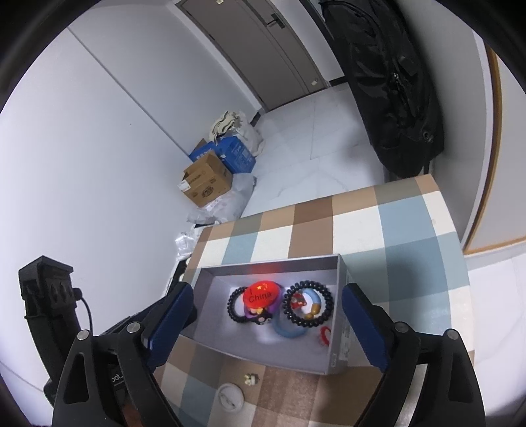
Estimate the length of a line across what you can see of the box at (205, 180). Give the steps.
Actual span ≈ 29.2 cm
Endpoints: (186, 196), (224, 165)
Span in the image = sqrt((224 - 186)^2 + (196 - 165)^2) = 49 px
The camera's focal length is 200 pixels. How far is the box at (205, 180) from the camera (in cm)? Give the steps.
Depth = focal length * actual span / span in the image = 200 * 29.2 / 49 = 119.2 cm
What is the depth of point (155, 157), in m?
1.061
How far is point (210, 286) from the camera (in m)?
0.258
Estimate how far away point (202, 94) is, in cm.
146.1
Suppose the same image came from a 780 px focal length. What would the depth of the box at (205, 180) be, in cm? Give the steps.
Depth = focal length * actual span / span in the image = 780 * 29.2 / 49 = 464.8 cm
